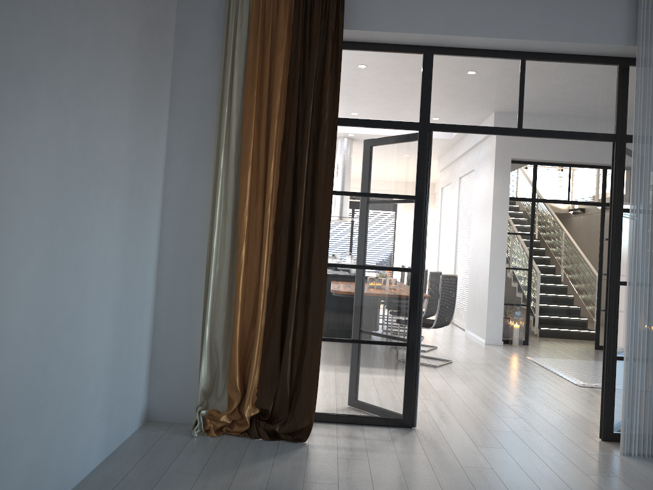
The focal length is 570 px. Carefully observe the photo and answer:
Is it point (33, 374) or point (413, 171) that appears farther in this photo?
point (413, 171)

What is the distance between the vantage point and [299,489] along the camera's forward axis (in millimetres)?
2827

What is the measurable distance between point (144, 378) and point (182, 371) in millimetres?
241

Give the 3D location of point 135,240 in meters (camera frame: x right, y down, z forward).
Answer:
(-1.13, 0.06, 3.33)

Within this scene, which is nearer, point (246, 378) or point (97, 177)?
point (97, 177)

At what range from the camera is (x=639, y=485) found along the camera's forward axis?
10.4 feet

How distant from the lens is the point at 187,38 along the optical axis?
3.84 m

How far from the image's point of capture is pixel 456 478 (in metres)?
3.09

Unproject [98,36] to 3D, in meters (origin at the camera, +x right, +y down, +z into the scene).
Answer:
(-1.07, -0.91, 2.66)

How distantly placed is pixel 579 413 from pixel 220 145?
3.56 m

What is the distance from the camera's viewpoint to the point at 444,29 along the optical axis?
383cm

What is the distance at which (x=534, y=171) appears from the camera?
836 cm

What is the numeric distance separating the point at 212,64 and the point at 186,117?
0.40 meters

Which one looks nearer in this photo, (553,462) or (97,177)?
(97,177)

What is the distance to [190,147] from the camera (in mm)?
3817

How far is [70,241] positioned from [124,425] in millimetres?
1384

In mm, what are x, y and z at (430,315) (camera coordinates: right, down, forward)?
(1375, 1125, 7455)

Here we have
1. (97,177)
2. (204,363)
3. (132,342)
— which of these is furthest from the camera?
(204,363)

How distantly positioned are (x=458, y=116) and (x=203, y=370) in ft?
8.08

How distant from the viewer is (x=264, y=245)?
364cm

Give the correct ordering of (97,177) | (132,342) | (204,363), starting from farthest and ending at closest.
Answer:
(204,363) > (132,342) > (97,177)

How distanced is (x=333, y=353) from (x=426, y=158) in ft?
5.00

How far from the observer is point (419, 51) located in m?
4.03
